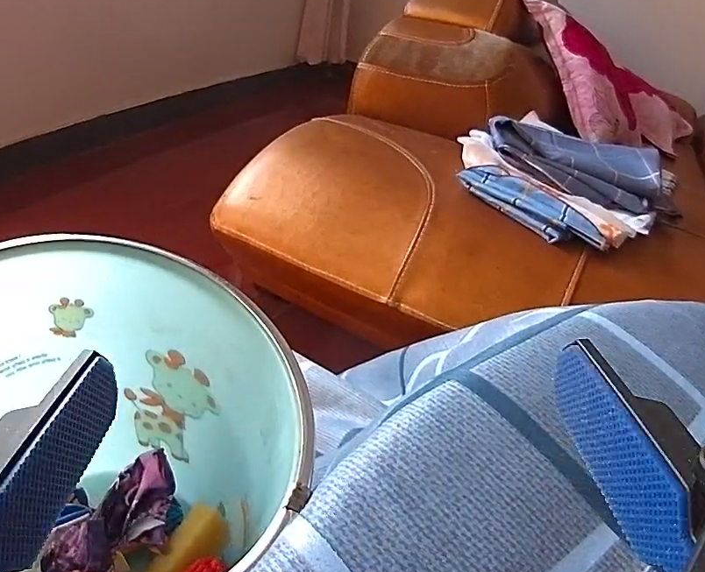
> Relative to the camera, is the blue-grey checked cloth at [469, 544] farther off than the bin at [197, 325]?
no
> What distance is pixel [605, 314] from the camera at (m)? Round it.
0.30 meters
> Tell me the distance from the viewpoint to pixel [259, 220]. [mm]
907 millimeters
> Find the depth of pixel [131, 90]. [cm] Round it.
173 centimeters
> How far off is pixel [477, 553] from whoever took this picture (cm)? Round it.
17 centimeters
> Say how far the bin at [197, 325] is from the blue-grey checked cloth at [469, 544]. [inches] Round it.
8 inches
